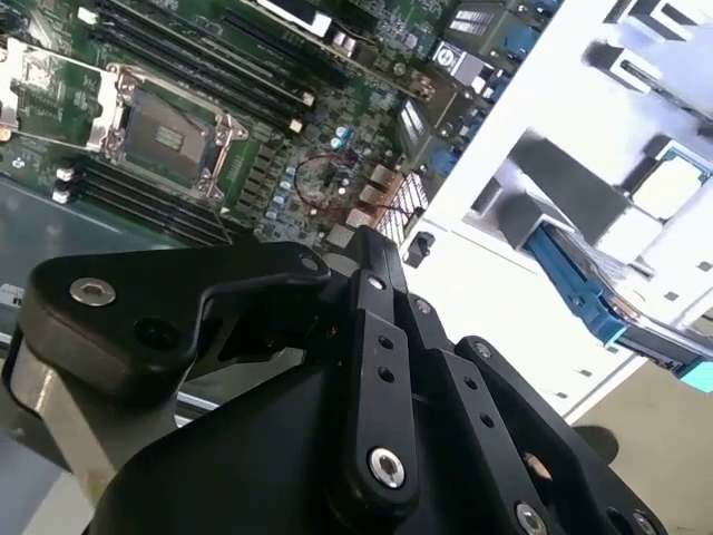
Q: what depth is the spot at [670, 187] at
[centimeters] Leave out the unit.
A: 35.2
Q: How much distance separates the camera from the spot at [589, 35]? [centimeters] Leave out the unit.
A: 16.0
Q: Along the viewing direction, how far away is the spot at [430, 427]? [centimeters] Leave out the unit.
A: 8.5
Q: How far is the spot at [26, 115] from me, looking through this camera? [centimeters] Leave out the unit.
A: 32.0
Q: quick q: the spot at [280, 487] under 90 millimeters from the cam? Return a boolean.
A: True
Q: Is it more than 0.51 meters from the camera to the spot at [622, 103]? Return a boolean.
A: False
